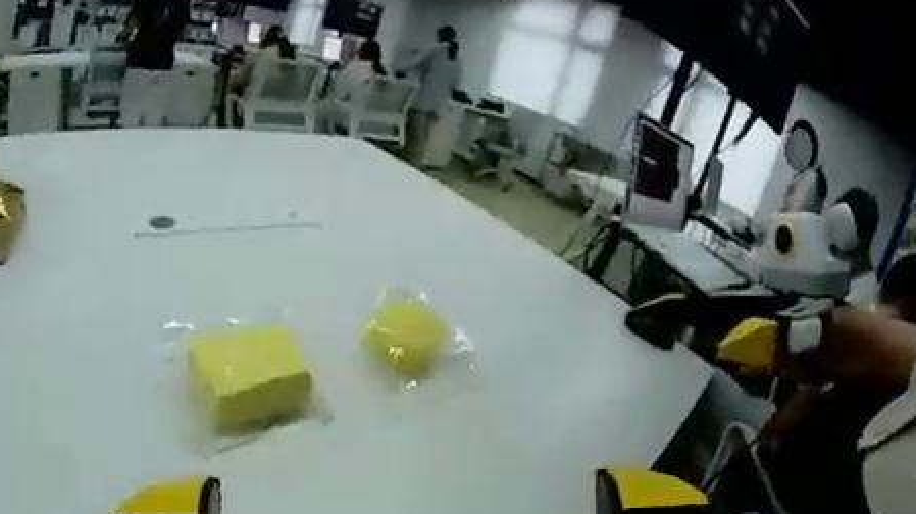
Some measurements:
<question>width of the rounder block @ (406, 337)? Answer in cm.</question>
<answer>7.5</answer>
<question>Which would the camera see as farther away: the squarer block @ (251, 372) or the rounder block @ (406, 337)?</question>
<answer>rounder block</answer>
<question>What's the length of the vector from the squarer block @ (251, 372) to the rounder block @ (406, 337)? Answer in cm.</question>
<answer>15.9</answer>
